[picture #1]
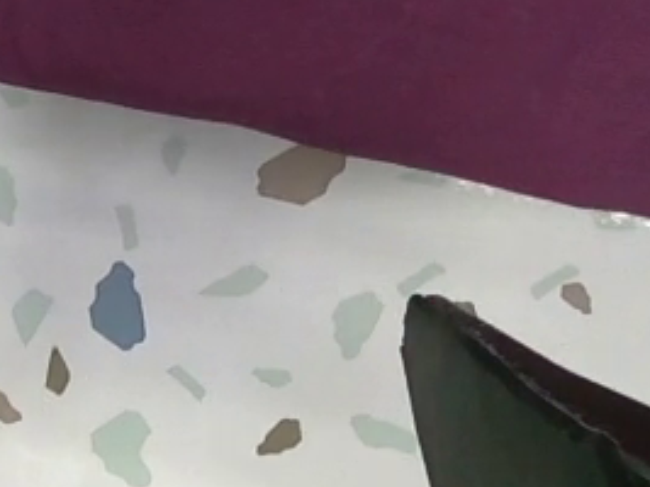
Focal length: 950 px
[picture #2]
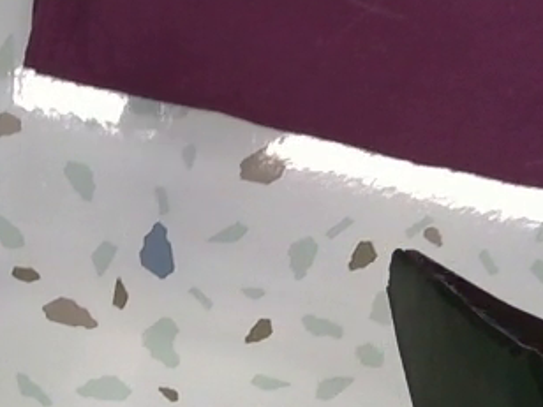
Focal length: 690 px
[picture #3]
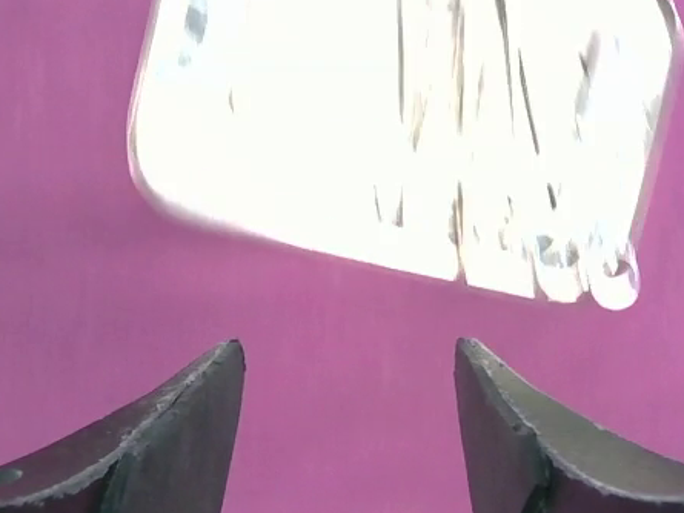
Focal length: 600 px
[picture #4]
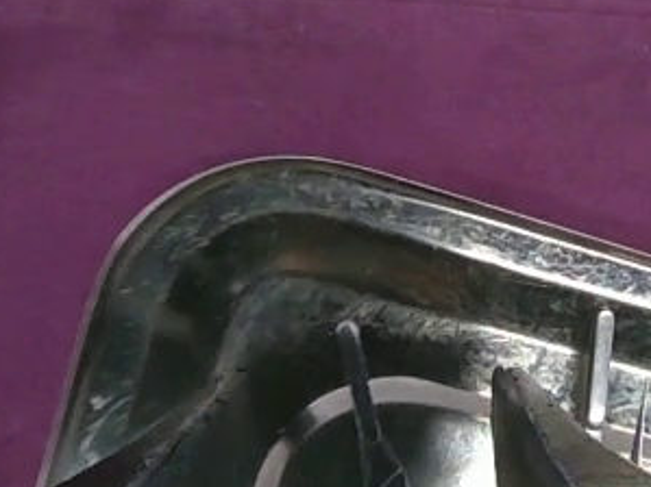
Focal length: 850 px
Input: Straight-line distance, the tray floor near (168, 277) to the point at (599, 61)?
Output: approx 0.087 metres
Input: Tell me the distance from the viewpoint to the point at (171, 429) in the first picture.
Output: Close to 0.224 metres.
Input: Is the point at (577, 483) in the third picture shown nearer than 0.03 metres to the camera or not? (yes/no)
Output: no
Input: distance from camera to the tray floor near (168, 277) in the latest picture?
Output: Close to 0.151 metres.
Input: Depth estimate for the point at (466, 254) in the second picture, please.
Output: Close to 0.251 metres.
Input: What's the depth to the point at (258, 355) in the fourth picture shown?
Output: About 0.154 metres.
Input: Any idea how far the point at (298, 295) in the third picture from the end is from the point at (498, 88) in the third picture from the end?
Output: Somewhere around 0.100 metres.
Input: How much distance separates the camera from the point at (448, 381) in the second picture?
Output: 0.117 metres.
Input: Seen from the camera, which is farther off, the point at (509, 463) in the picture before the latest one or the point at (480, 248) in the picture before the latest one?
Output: The point at (480, 248) in the picture before the latest one, it's more distant.
